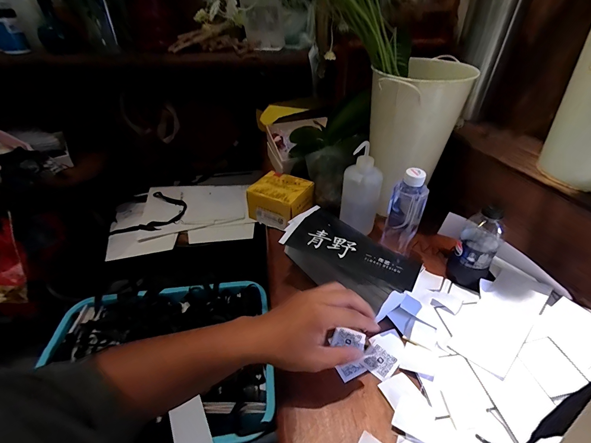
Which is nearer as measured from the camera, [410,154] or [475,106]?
[410,154]

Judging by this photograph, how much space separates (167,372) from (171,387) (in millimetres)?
18

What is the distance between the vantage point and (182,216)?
1.04 metres

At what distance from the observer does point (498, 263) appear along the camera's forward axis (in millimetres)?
568

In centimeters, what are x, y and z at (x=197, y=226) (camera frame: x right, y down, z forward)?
(-32.6, 1.5, 103.2)

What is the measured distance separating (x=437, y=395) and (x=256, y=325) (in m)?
0.25

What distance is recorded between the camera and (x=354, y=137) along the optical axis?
651 millimetres

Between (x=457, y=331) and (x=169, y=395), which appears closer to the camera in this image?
(x=169, y=395)

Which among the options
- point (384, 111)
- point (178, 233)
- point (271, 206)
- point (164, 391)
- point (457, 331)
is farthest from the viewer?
point (178, 233)

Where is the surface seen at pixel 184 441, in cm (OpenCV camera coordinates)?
(-24.4, 48.3, 67.9)

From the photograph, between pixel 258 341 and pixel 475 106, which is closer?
pixel 258 341

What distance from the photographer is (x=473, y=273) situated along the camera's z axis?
1.718 feet

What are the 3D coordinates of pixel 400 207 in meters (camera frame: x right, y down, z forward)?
(0.179, -0.024, 0.524)

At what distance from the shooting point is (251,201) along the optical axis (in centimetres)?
65.7

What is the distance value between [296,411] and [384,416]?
4.25 inches

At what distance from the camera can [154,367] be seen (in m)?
0.37

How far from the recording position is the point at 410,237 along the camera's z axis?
0.55 metres

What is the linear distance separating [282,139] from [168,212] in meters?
0.48

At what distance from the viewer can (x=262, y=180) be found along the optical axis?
687 mm

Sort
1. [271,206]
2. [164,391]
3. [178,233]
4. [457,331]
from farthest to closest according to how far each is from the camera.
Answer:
[178,233]
[271,206]
[457,331]
[164,391]

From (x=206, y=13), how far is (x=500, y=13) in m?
0.57

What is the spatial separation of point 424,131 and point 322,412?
485 millimetres

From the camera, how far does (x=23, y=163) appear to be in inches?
30.69
